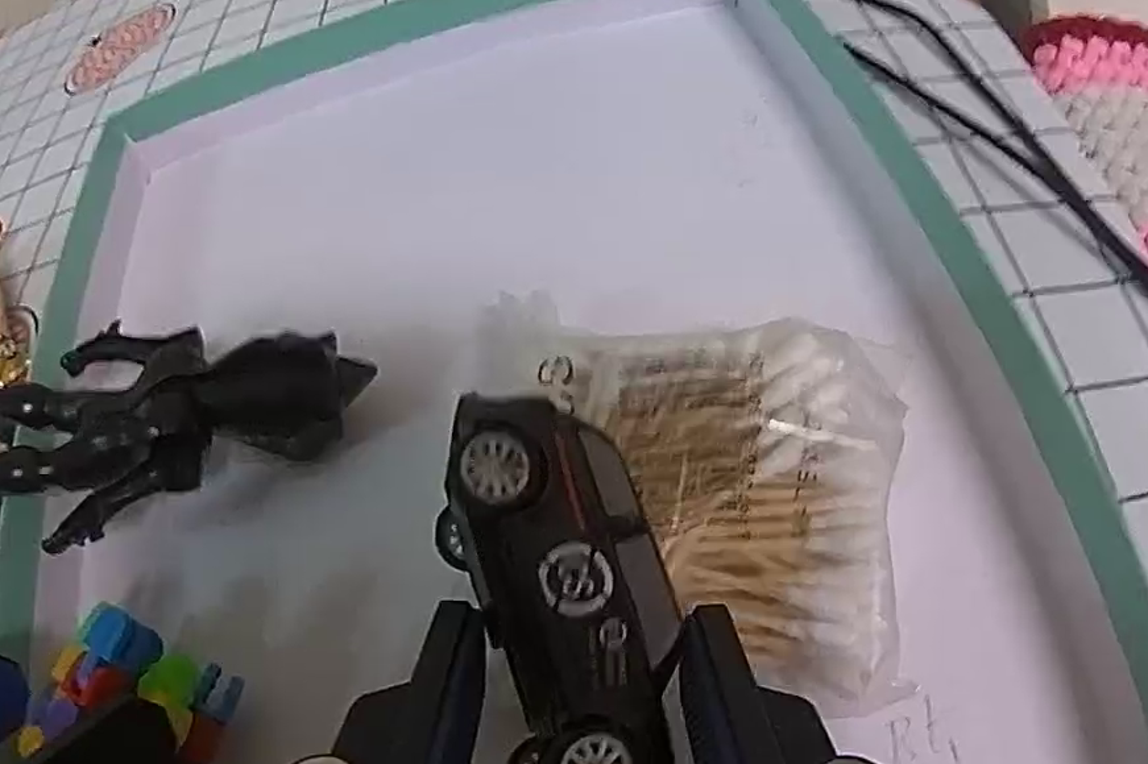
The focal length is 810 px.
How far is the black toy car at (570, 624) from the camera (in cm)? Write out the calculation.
Real span ≈ 2.5 cm
Opposite edges: (500, 646), (673, 594)
Span in pixels = √((673 - 500)² + (646 - 594)²) = 181 px
Distance from the camera = focal length · real span / span in pixels = 810 · 2.5 / 181 = 11.2 cm
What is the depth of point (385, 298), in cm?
21.0
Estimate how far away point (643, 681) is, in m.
0.098
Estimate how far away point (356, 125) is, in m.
0.252
